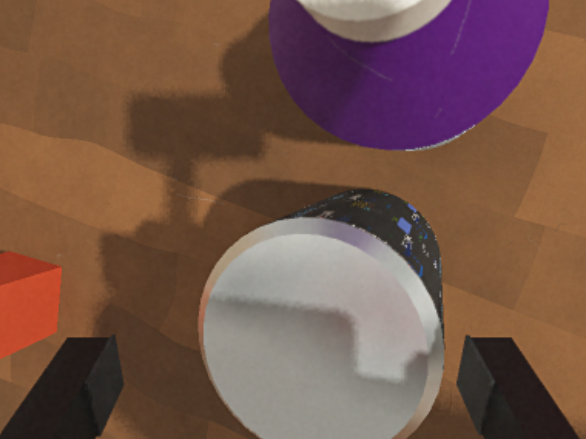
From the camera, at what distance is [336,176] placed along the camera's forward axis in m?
0.230

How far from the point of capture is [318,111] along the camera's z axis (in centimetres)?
11.0

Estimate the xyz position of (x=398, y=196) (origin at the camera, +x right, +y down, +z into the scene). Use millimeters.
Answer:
(53, -12, 222)

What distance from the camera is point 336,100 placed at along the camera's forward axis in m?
0.100

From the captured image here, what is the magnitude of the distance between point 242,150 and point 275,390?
14.3cm

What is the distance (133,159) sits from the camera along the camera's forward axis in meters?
0.266

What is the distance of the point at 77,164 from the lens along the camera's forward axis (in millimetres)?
279

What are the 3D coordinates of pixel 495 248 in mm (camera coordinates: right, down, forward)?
(97, 14, 212)

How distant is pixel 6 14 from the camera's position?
0.917 feet

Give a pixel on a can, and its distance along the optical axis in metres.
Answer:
(329, 327), 0.126 metres

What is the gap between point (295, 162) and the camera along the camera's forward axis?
9.30 inches

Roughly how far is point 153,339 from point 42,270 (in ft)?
0.268

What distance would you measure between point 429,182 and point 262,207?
88 mm

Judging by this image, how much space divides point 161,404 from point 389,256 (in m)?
0.223

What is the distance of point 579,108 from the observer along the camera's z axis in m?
0.193
